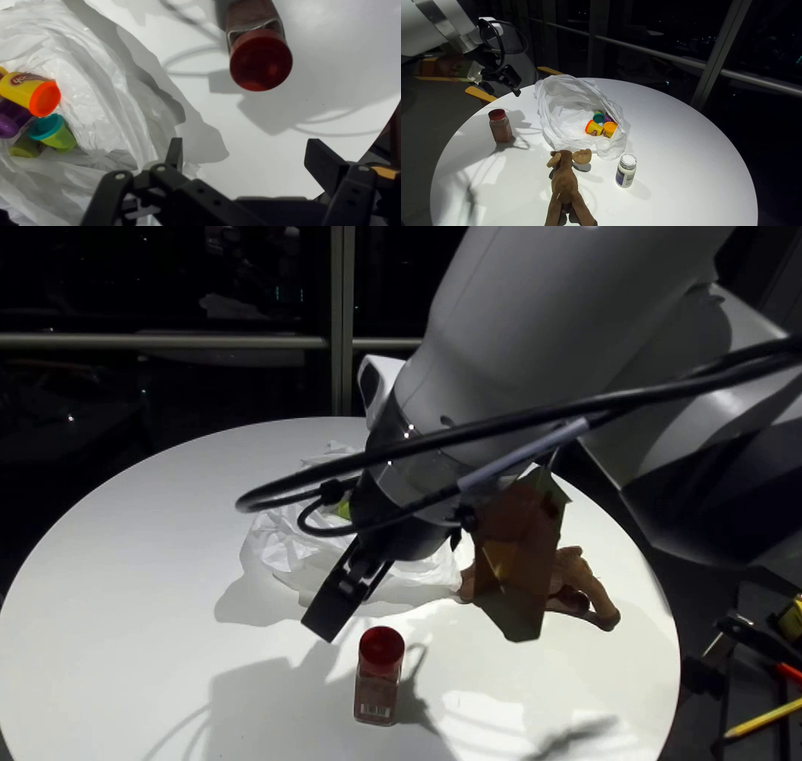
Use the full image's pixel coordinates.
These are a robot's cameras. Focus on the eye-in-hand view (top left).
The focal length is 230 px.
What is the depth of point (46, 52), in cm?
28.6
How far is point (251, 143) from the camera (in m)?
0.374
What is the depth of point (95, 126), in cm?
37.2
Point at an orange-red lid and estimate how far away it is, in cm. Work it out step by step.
Pixel: (44, 98)
Opposite edges: (31, 113), (57, 87)
Apparent span = sqrt((57 - 31)^2 + (113 - 87)^2) = 37 px
Physical span ≈ 4.7 cm
Distance from the camera = focal length * physical span / apparent span = 230 * 4.7 / 37 = 29.2 cm
